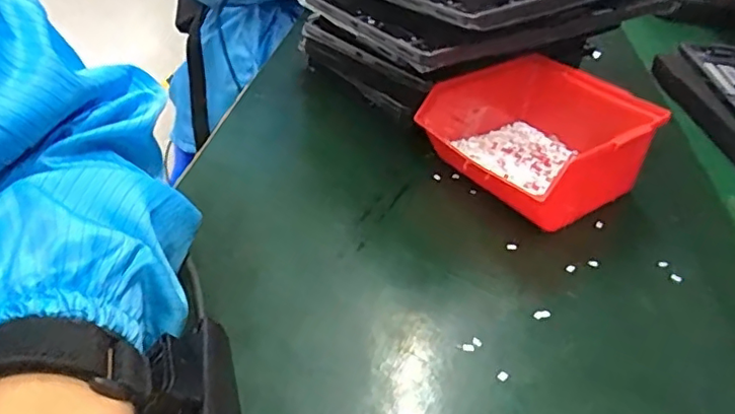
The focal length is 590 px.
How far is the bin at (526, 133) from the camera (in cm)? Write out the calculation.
Endpoints: (436, 85), (630, 190)
Actual size ≈ 16.4 cm
Apparent size = sqrt((630 - 436)^2 + (190 - 85)^2) = 221 px
Distance = focal length * actual size / apparent size = 590 * 16.4 / 221 = 43.8 cm
